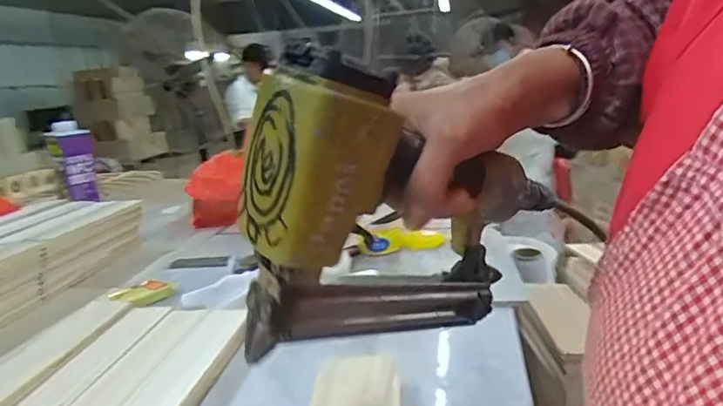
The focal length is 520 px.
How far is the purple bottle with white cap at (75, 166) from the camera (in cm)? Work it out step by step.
Edge pixels: (65, 120), (78, 201)
Physical span ≈ 18.8 cm
Apparent span = √((78 - 65)² + (201 - 120)²) = 82 px
Depth = focal length × physical span / apparent span = 520 × 18.8 / 82 = 119.2 cm
